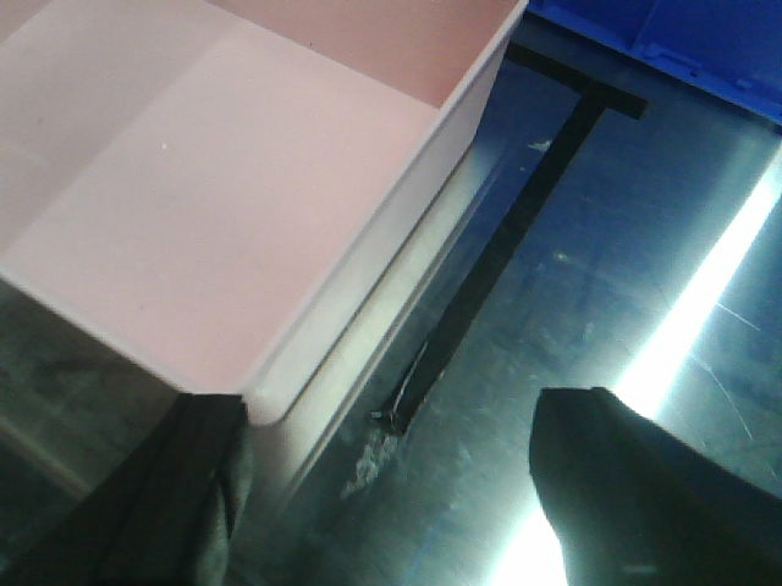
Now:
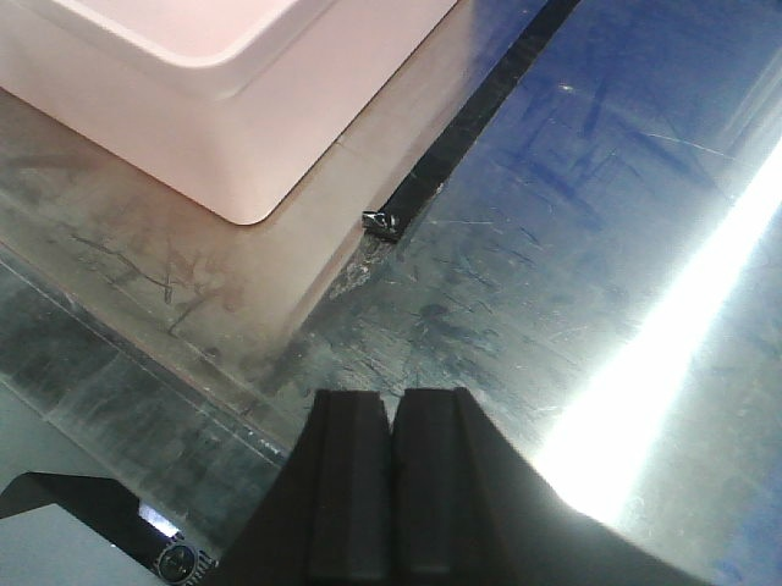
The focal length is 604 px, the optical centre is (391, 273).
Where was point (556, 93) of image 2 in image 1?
[551, 262]
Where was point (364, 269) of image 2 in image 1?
[372, 465]
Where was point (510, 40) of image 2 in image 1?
[508, 204]
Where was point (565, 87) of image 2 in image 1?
[559, 255]
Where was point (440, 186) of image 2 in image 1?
[442, 371]
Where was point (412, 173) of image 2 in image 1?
[415, 362]
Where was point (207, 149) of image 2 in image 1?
hidden
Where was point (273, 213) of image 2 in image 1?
[290, 407]
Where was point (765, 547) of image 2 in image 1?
out of view
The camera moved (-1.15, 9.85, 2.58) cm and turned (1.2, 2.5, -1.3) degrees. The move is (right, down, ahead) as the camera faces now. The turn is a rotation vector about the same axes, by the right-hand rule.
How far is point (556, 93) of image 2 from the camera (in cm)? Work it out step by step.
In image 1: (551, 262)
Lens distortion: small
Corrected for the turn = (551, 262) rotated by (-1.2, -2.5, 1.3) degrees = (523, 278)
Shift in y = 278 - 93 = 185 px
Pixels from centre = 278 - 273 = 5 px
Depth = (focal length * move down - pixels from centre * move ahead) / shift = (604 * 9.85 - 5 * 2.58) / 185 = (5949.4 - 12.9) / 185 = 5936.5 / 185 = 32.1 cm
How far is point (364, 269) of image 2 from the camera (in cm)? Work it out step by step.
In image 1: (372, 465)
Lens distortion: small
Corrected for the turn = (372, 465) rotated by (-1.2, -2.5, 1.3) degrees = (341, 479)
Shift in y = 479 - 269 = 210 px
Pixels from centre = 479 - 273 = 206 px
Depth = (focal length * move down - pixels from centre * move ahead) / shift = (604 * 9.85 - 206 * 2.58) / 210 = (5949.4 - 531.48) / 210 = 5417.92 / 210 = 25.8 cm
